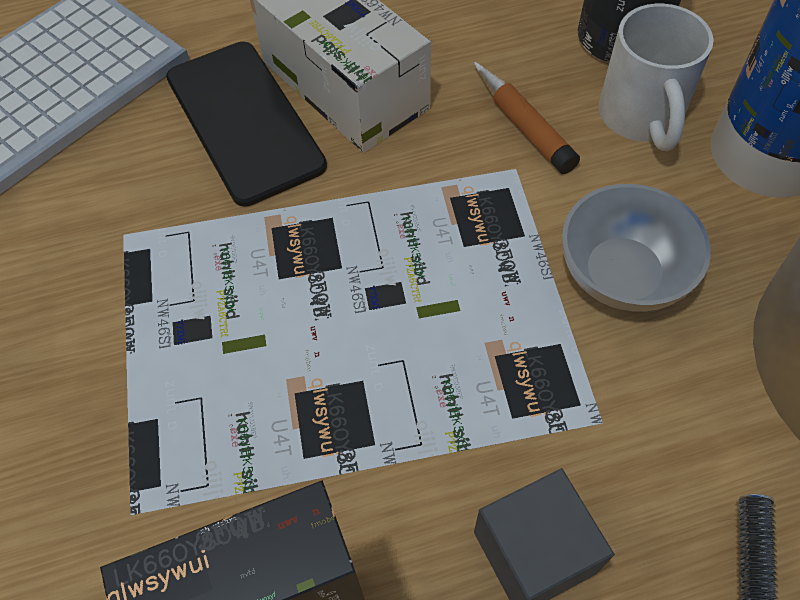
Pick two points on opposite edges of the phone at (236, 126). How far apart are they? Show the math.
Actual size ≈ 7.6 cm
Endpoints: (203, 144), (286, 99)
Size in the image = √((286 - 203)² + (144 - 99)²) = 94 px
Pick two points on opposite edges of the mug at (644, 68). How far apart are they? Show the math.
Actual size ≈ 6.4 cm
Endpoints: (611, 57), (695, 87)
Size in the image = √((695 - 611)² + (87 - 57)²) = 89 px
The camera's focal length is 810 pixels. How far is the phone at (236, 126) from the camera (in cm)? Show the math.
Depth = focal length · actual size / size in the image = 810 · 7.6 / 94 = 65.5 cm
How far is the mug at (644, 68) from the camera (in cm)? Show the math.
Depth = focal length · actual size / size in the image = 810 · 6.4 / 89 = 58.2 cm
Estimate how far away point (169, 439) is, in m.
0.51
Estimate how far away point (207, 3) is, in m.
0.71
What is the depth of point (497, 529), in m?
0.43
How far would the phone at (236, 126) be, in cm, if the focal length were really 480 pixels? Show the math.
Depth = focal length · actual size / size in the image = 480 · 7.6 / 94 = 38.8 cm
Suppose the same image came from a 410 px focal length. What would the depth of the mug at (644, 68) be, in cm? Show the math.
Depth = focal length · actual size / size in the image = 410 · 6.4 / 89 = 29.5 cm
